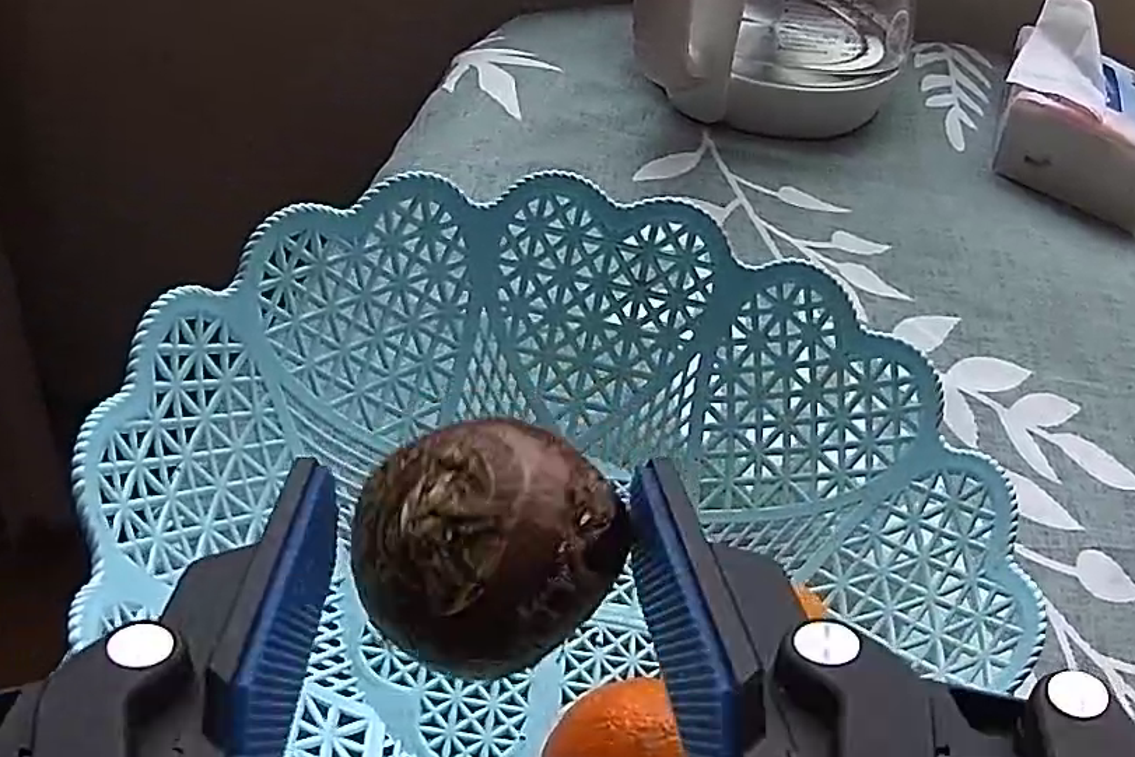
**What's the depth to the tissue pack at [1081, 143]?**
approx. 355 millimetres

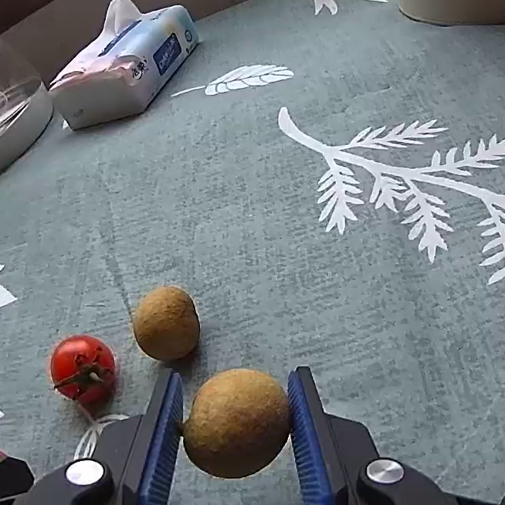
**What's the depth to the tan round fruit at [236, 428]?**
approx. 104 millimetres

